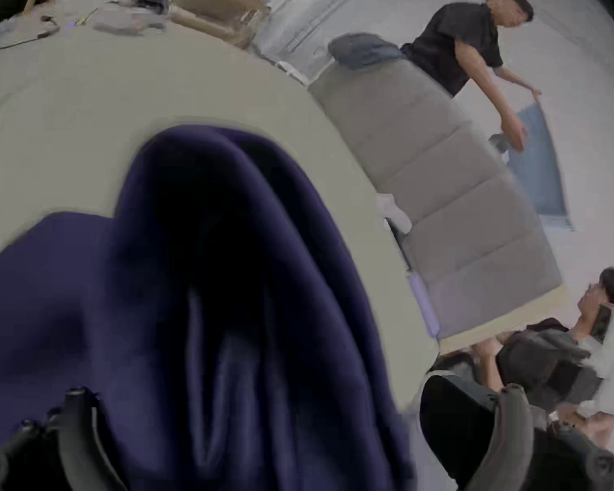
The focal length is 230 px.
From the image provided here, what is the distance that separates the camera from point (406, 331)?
403 millimetres

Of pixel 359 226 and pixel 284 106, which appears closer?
pixel 359 226

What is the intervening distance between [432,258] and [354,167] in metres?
0.347

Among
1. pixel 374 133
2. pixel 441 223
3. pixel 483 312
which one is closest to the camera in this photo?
pixel 483 312

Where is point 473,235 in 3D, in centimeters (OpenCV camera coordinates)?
(40.8, -3.6, 47.5)

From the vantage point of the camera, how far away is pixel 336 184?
489 millimetres

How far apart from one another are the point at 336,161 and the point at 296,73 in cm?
103.9

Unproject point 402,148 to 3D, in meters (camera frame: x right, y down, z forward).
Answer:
(0.279, -0.291, 0.610)

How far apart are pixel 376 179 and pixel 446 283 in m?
0.361

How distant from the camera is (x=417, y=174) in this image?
22.87 inches

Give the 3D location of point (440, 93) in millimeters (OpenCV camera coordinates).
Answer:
(397, -466, 525)

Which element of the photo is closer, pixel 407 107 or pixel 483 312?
pixel 483 312

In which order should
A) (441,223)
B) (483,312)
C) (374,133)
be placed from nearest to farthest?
1. (483,312)
2. (441,223)
3. (374,133)

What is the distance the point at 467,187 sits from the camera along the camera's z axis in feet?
1.594

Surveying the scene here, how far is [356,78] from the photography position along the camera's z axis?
0.716m

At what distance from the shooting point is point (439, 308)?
52.4cm

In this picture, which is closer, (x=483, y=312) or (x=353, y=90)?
(x=483, y=312)

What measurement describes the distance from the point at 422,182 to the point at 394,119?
0.231 m

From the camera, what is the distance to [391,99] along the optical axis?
628 mm

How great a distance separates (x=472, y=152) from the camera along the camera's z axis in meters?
0.474

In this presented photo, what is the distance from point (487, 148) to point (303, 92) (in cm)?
70.7

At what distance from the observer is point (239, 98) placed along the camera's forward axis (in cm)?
40.0

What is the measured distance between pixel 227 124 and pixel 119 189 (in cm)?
21.8
